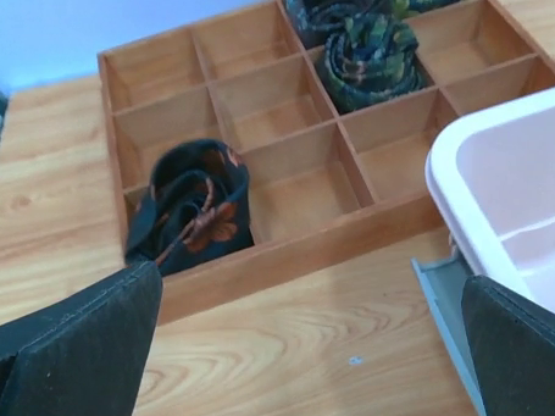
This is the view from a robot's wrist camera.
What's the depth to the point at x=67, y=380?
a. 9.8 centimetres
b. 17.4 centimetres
a.
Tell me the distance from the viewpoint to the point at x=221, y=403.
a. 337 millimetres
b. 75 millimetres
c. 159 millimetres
a.
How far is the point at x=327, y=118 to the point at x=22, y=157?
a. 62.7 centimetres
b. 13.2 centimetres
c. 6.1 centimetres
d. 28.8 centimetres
d.
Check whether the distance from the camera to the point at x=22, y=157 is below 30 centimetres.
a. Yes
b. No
b.
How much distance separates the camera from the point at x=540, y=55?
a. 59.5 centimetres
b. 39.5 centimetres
b.
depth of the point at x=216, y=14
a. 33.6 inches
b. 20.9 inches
b.
